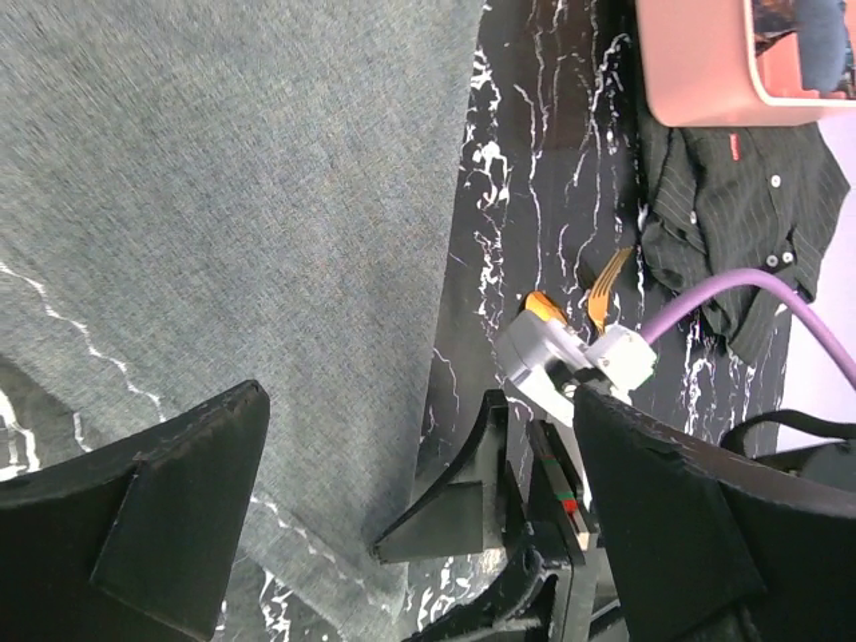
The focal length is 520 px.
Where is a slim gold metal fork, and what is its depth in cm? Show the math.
Position in the image: (602, 290)
Edges: (593, 322), (618, 250)
Apparent size = √((618 − 593)² + (322 − 250)²) = 76 px
Actual size ≈ 6.8 cm
Distance = focal length × actual size ÷ apparent size = 520 × 6.8 ÷ 76 = 46.5 cm
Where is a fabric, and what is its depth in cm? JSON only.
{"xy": [230, 173], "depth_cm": 25.1}
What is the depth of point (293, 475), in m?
0.291
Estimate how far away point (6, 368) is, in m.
0.207
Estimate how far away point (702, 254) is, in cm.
48.9
